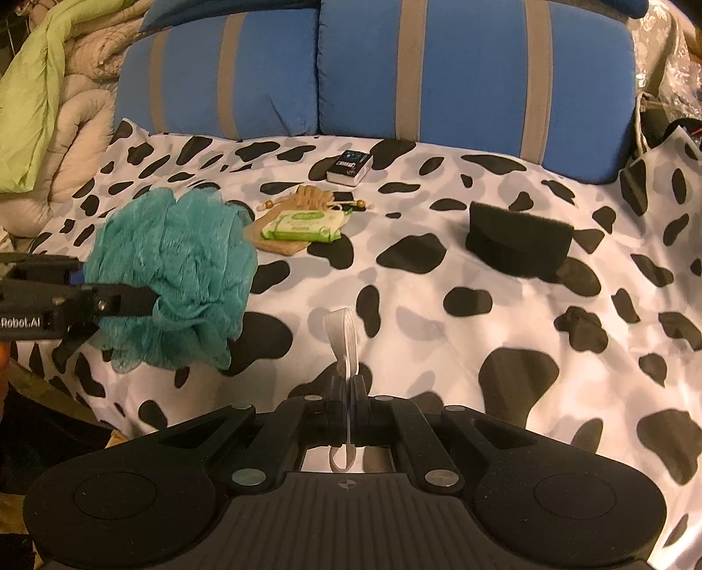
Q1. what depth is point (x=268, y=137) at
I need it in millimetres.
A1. 615 millimetres.

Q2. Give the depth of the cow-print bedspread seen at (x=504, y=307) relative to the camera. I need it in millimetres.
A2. 289 millimetres.

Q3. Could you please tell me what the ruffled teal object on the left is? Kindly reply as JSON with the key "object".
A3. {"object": "bath pouf"}

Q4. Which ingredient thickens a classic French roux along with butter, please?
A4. Wheat flour

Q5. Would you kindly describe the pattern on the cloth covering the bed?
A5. The cloth is white with irregular dark blotches, like a cow's hide.

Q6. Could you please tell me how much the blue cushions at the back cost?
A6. I'm afraid the photo can't show what the blue cushions cost.

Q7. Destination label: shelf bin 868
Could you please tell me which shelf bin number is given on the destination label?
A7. The destination label gives shelf bin 868.

